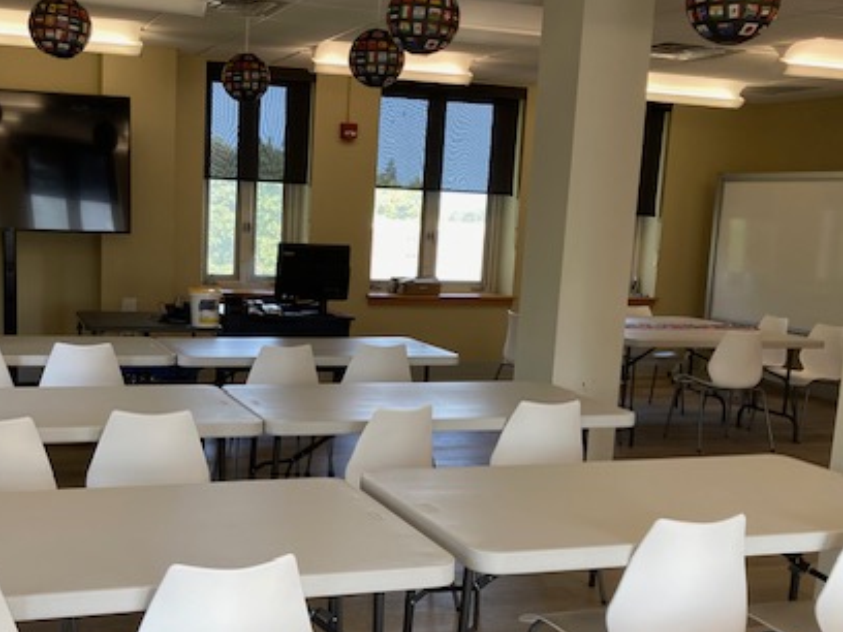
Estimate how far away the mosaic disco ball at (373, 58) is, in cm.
530.1
